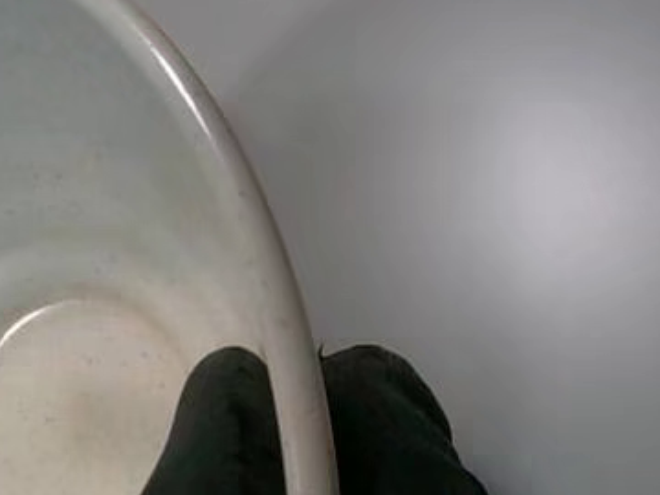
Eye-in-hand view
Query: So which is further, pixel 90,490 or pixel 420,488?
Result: pixel 90,490
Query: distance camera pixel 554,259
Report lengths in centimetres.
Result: 13.5 centimetres
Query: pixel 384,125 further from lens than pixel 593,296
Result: yes
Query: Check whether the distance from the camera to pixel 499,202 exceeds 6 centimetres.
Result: yes
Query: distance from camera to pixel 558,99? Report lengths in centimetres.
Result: 14.6 centimetres
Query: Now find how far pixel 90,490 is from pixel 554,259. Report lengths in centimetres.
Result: 9.2 centimetres
